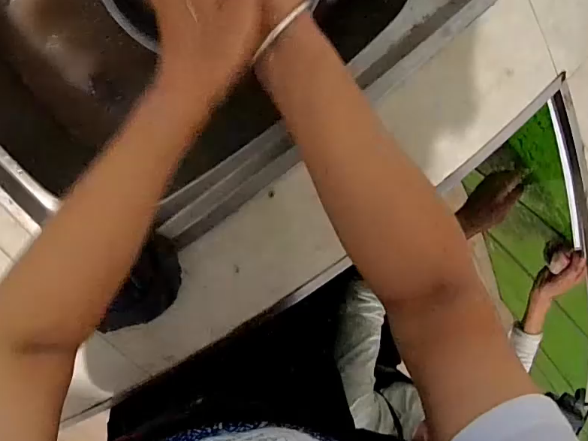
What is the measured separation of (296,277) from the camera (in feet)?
1.633

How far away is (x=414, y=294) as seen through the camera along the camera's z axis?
0.991ft

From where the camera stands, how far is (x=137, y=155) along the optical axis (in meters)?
0.264

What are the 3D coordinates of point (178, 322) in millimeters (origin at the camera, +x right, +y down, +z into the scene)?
(-121, 113, 487)

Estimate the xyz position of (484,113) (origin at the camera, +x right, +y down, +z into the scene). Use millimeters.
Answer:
(207, -104, 453)

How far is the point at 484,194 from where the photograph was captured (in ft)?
2.650

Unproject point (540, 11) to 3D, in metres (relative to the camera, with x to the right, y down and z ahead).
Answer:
(0.285, -0.208, 0.418)

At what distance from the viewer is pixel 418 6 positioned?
1.312ft

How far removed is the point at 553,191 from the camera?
0.685 meters

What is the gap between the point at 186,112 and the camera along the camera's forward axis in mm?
275

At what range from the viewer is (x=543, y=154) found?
0.659m

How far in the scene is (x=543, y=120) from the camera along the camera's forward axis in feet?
1.933
